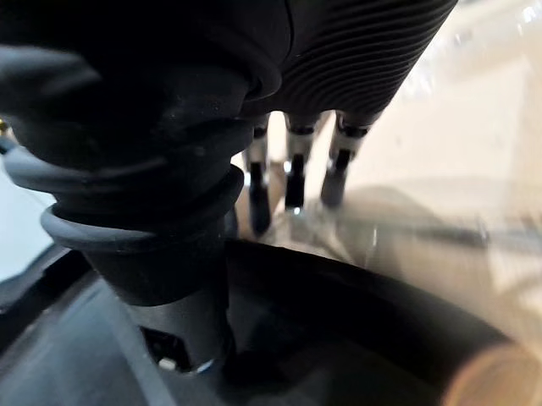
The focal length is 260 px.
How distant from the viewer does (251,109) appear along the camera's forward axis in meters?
0.067

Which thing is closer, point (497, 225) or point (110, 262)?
point (110, 262)

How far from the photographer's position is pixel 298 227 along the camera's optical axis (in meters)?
0.128

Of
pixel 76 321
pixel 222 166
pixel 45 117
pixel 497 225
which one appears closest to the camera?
pixel 45 117

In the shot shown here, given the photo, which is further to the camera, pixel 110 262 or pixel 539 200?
pixel 539 200

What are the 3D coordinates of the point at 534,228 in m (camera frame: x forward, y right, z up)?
(0.104, 0.112, -0.006)

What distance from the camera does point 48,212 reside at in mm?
63

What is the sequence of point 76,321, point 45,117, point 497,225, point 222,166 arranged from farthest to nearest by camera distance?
point 76,321
point 497,225
point 222,166
point 45,117

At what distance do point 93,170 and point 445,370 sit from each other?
0.357ft

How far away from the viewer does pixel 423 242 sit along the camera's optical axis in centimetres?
9.9

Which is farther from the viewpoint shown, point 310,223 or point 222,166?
point 310,223

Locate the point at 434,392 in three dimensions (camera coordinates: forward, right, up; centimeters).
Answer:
(7.6, 5.1, -5.4)

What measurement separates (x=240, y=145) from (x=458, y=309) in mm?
92

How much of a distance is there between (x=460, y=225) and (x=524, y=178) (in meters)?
0.048

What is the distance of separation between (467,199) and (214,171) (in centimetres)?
10.9

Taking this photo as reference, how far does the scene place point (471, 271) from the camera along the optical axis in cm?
8.8

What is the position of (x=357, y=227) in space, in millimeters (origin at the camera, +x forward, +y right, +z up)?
(114, 42, -6)

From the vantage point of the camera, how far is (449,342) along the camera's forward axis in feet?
0.265

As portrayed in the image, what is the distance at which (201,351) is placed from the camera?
0.091 m

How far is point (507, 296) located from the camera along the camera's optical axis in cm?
8.1

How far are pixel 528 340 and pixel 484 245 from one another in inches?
1.24

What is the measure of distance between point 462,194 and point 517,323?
0.180 feet

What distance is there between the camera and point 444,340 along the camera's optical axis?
0.082 meters
